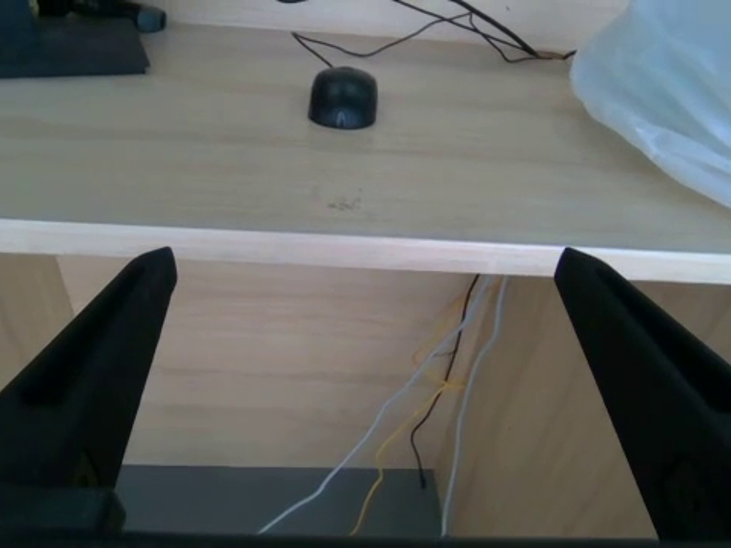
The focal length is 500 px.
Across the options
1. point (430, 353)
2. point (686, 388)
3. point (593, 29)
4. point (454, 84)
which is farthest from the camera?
point (430, 353)

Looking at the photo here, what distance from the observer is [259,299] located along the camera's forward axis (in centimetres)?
79.9

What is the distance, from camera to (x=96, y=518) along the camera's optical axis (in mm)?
61

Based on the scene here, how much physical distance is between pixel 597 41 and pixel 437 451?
0.857 metres

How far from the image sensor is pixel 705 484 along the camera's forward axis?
0.081 meters

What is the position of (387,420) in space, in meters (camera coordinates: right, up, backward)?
(0.043, -0.297, -1.001)

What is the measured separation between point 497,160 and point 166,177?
0.206m

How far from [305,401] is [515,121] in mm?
714

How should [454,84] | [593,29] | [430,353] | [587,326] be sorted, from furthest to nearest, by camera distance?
[430,353] → [593,29] → [454,84] → [587,326]

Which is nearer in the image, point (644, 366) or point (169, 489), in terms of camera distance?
point (644, 366)

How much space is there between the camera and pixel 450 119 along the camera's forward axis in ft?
1.274

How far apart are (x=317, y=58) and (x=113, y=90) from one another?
0.199m

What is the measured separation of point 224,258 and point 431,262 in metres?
0.102

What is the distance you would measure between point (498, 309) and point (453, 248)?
1.905 feet

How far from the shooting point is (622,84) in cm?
34.8

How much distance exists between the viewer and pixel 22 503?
60 mm

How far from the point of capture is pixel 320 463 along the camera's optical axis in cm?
110.1

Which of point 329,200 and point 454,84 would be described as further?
point 454,84

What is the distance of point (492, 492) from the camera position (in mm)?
813

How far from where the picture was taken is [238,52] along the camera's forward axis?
483 mm

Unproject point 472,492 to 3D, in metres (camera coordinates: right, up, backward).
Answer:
(0.190, -0.391, -0.892)

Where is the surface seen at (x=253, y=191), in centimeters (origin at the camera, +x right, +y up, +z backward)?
(-6.1, 4.5, -26.6)
